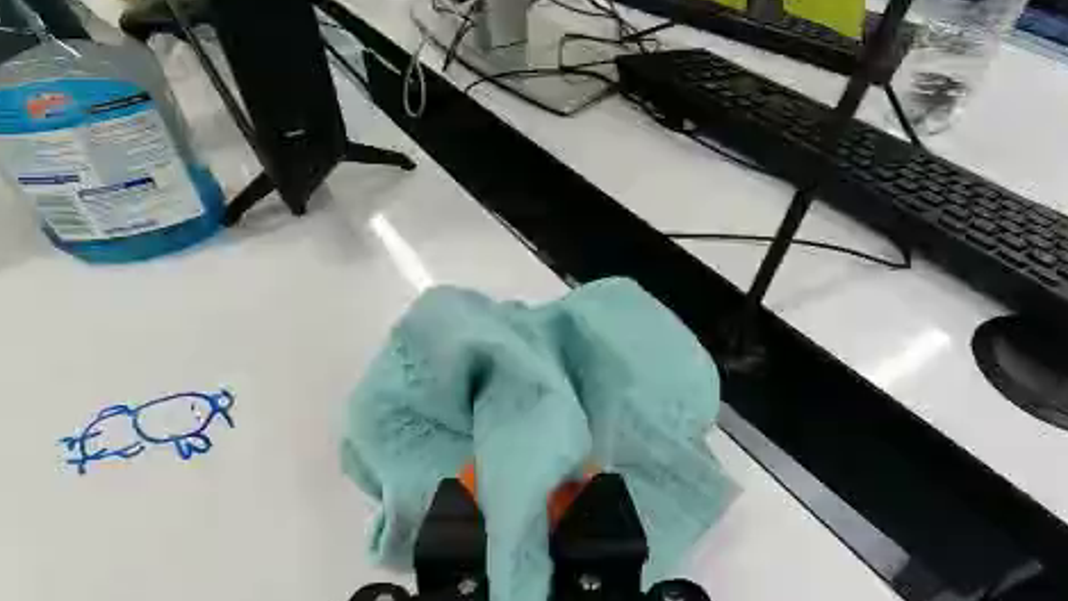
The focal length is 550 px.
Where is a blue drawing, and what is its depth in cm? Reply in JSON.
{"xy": [151, 426], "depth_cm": 29.2}
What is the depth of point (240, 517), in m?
0.26
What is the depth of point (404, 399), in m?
0.17
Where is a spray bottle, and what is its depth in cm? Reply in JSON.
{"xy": [92, 142], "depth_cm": 31.8}
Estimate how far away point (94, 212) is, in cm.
34.5
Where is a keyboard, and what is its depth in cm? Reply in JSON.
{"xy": [875, 176], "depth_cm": 39.7}
